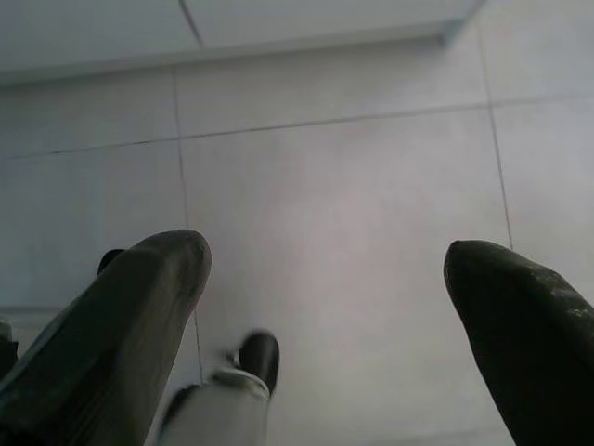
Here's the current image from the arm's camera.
Q1. Need depth of pixel <426, 154> from the camera. Measure in cm. No need to be exact. Leave out the unit.
A1. 64

Q2. What depth would a depth sensor at the camera report for pixel <345, 344> in cm? No need to be exact. Leave out the unit.
A2. 61

Q3. Which is nearest the camera out of pixel <212, 228> and pixel <125, 295>?
A3. pixel <125, 295>

Q4. How far is pixel <363, 136> from where the picture was taken in cm? No need to be exact. Leave out the unit.
A4. 64

Q5. Tell me the distance between the camera and pixel <352, 313>. Measure in cm. No need to be exact. Leave out the unit.
A5. 61

Q6. How much distance separates the camera from pixel <438, 228> in cm? No need to be exact. Leave out the unit.
A6. 63

